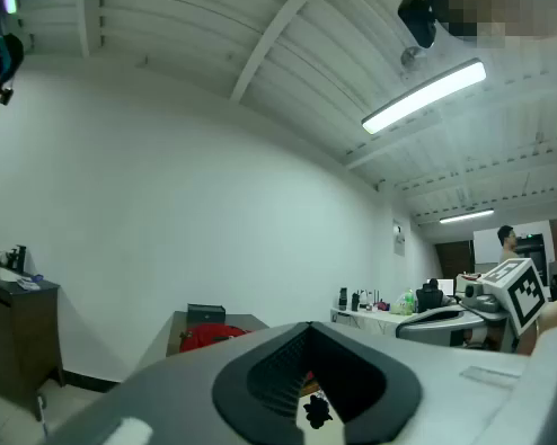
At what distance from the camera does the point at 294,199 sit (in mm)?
1731

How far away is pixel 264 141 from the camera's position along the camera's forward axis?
5.570ft

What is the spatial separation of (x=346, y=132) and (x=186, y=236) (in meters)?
2.061

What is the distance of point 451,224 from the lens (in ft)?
9.812

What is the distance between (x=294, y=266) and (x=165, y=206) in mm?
1196

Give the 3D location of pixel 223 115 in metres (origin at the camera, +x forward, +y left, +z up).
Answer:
(1.534, 0.545, 1.039)

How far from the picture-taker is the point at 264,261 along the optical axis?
1.443 m

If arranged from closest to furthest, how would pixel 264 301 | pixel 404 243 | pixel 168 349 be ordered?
1. pixel 168 349
2. pixel 264 301
3. pixel 404 243

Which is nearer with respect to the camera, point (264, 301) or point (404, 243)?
point (264, 301)

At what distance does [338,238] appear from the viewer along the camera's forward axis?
1940 millimetres

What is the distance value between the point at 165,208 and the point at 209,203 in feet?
1.083

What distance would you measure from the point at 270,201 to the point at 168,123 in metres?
1.131

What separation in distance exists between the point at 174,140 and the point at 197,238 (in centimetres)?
83.7

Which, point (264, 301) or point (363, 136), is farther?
point (363, 136)

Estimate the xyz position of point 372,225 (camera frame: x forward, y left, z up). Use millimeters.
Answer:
(2384, -1447, -28)

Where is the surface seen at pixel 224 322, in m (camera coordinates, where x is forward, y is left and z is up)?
(0.995, 0.369, -0.646)

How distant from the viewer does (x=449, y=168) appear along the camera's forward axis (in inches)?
73.17

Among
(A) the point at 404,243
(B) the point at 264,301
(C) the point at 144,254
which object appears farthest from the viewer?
(A) the point at 404,243

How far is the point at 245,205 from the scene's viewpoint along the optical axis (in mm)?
1469

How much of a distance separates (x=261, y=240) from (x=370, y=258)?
1687 millimetres

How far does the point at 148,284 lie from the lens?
1007mm

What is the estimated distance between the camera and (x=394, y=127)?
1.629 m

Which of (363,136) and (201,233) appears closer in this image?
(201,233)
